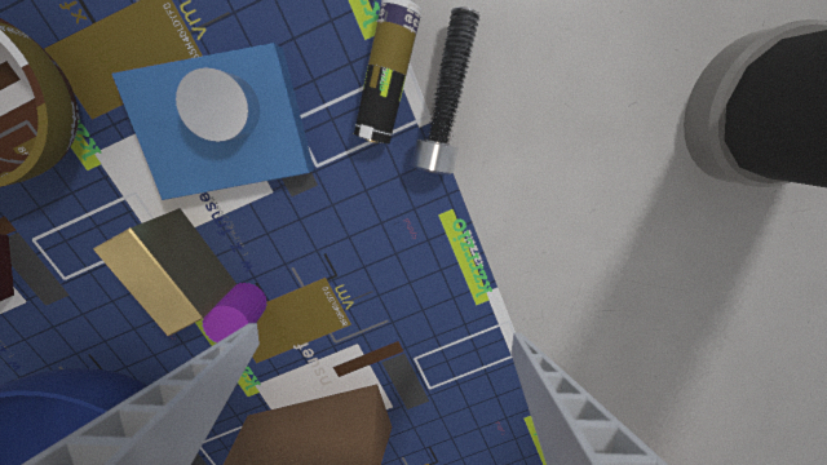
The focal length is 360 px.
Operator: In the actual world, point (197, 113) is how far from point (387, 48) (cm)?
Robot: 9.8cm
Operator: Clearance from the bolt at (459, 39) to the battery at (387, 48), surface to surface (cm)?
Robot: 1.4cm
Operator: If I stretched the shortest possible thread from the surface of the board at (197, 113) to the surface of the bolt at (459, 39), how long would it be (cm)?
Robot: 5.8cm
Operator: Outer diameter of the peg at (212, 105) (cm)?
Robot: 3.4cm
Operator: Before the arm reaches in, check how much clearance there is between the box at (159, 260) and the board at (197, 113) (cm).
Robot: 0.8cm
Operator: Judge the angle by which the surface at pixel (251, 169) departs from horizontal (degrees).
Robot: 0°
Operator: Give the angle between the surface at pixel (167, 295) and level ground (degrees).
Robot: 0°
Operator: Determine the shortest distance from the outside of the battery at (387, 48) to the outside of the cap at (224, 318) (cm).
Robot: 12.0cm
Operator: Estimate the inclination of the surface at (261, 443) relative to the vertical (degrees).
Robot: 0°
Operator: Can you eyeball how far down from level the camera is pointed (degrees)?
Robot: 73°
